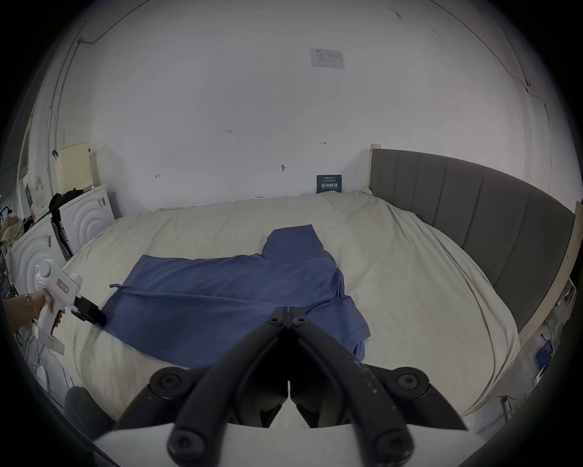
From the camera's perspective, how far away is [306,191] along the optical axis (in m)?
1.146

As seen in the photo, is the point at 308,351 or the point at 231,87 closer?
the point at 308,351

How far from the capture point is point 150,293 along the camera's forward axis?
1.088 feet

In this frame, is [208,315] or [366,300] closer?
[208,315]

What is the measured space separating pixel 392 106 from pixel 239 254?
53.33 inches

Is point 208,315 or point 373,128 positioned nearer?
point 208,315

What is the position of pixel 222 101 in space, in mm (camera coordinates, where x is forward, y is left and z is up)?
(835, 448, 854)

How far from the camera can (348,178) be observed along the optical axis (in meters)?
1.113

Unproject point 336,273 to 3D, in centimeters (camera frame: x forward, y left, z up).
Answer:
(37.3, -10.0, -8.9)

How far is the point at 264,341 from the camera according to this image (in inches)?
2.77

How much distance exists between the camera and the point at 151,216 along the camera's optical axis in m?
0.907

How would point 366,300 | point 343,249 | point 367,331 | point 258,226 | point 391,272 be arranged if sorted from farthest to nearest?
1. point 258,226
2. point 343,249
3. point 391,272
4. point 366,300
5. point 367,331

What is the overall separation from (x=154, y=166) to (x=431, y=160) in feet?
5.443

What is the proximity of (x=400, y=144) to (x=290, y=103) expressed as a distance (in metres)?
0.834

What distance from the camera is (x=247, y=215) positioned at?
2.570 feet

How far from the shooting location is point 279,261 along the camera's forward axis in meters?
0.425

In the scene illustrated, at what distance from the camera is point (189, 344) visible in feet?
0.776

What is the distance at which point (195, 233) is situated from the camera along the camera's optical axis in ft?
2.068

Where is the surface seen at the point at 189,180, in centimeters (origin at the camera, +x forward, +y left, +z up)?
(105.3, 73.0, 38.3)

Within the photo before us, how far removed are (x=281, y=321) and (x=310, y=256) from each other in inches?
13.67

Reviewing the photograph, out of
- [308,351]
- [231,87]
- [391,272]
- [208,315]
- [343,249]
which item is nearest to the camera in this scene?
[308,351]

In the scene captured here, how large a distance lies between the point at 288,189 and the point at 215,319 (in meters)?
0.974

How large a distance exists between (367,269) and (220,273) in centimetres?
37.0
